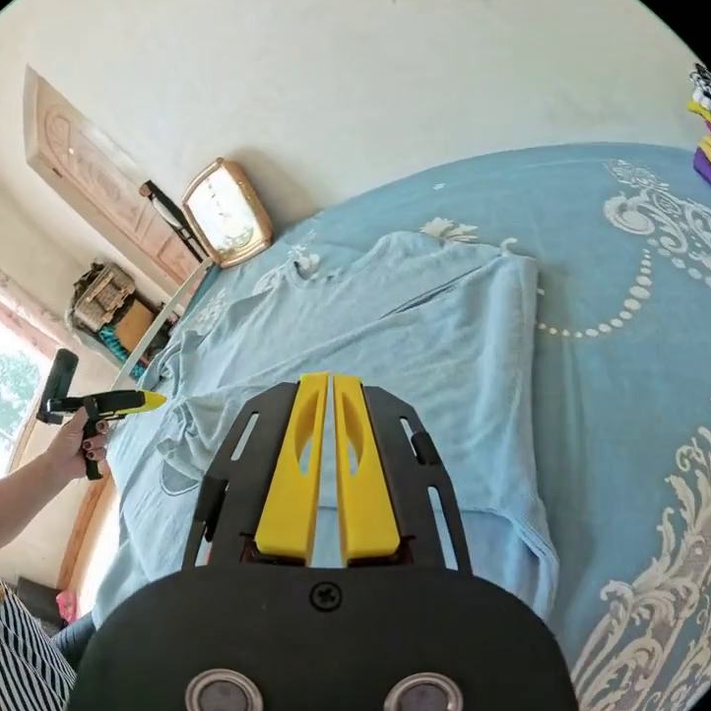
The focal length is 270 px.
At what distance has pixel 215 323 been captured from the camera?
2.514 feet

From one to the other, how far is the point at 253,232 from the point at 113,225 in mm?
1640

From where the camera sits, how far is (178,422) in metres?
0.467

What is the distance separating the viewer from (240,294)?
0.781 metres

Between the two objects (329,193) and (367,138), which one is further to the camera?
(329,193)

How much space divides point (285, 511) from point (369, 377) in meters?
0.253

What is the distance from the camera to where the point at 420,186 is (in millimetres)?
592

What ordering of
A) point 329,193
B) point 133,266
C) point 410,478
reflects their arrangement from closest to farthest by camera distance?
point 410,478, point 329,193, point 133,266

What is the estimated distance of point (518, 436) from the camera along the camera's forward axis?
18.6 cm

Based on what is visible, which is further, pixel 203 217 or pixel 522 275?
pixel 203 217

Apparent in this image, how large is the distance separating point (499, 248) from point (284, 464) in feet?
1.289

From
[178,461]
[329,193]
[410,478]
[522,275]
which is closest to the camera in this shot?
[410,478]

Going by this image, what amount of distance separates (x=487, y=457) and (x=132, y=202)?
2063 millimetres

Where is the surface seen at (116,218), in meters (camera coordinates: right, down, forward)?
(-1.675, -1.058, 1.378)

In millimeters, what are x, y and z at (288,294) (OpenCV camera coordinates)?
(-141, -130, 567)

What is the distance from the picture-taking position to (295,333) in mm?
461

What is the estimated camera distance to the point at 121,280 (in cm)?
174.6

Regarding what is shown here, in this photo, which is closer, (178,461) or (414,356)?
(414,356)

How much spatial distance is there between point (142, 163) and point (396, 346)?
4.844 ft

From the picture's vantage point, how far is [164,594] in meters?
0.032

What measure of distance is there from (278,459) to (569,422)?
0.734ft

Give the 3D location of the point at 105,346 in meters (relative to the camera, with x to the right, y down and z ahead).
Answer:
(-2.208, -0.142, 1.815)

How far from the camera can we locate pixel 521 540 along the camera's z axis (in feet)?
0.467
